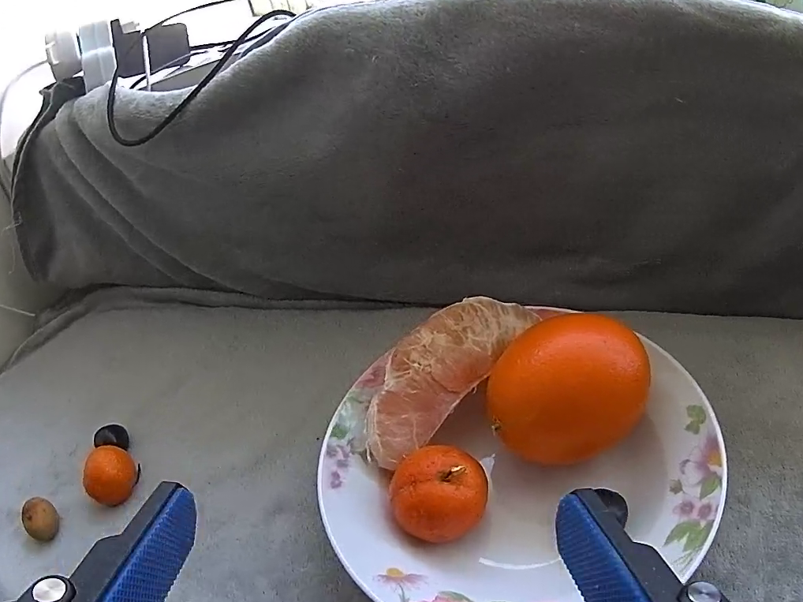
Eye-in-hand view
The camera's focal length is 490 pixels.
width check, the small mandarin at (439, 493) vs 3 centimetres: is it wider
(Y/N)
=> Y.
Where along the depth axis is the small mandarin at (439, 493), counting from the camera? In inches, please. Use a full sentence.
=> The estimated depth of the small mandarin at (439, 493) from the camera is 7.2 inches.
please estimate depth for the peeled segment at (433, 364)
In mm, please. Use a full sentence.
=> The estimated depth of the peeled segment at (433, 364) from the camera is 219 millimetres.
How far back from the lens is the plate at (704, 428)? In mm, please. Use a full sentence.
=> The distance between the lens and the plate at (704, 428) is 176 millimetres.
